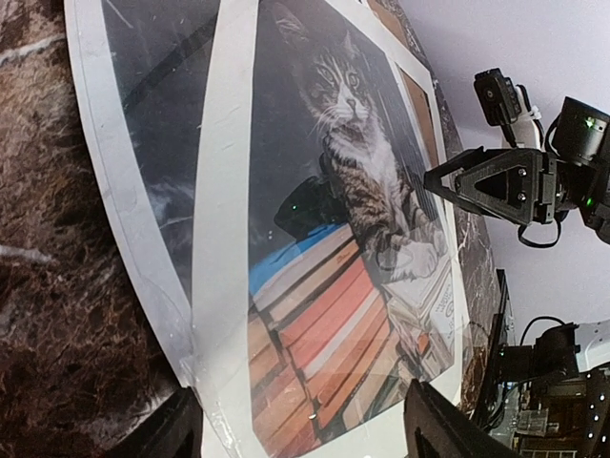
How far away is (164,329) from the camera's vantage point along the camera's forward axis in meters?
0.103

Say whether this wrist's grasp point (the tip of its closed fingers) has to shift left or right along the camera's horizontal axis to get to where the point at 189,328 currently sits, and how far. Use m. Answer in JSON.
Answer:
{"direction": "left", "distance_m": 0.041}

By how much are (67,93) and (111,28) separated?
0.113ft

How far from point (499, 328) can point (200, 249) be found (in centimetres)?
55.2

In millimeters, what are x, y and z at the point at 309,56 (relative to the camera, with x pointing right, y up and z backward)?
(8, 110, -188)

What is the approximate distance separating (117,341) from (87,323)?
0.012 meters

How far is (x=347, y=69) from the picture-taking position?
0.221 m

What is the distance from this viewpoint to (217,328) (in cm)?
11.7

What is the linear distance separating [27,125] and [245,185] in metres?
0.090

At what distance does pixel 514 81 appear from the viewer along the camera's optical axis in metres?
0.414

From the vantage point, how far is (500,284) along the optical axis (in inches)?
21.94

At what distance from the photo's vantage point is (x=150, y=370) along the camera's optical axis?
9.9cm

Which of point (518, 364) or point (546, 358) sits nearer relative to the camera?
point (546, 358)

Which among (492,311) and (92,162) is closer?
(92,162)

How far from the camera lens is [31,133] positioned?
79mm

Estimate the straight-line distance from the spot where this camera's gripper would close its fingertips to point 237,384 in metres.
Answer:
0.038

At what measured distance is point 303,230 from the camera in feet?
0.522

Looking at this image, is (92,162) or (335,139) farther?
(335,139)

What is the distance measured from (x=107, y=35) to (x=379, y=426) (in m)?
0.255

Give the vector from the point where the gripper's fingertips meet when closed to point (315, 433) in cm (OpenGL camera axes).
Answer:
(0.7, -4.9, -5.1)

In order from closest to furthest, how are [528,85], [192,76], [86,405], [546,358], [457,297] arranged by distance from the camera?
[86,405] < [192,76] < [457,297] < [546,358] < [528,85]

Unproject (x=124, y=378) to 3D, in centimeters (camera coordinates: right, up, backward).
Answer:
(-5.8, -4.9, -9.1)

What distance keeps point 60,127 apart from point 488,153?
0.320 meters

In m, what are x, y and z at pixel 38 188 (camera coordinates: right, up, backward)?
(-0.081, 0.013, -0.080)

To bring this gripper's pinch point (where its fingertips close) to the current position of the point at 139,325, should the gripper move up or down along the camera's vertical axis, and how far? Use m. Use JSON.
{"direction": "up", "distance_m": 0.022}

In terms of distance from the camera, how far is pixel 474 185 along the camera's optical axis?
0.230 metres

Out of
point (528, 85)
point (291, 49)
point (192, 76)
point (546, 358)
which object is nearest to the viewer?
point (192, 76)
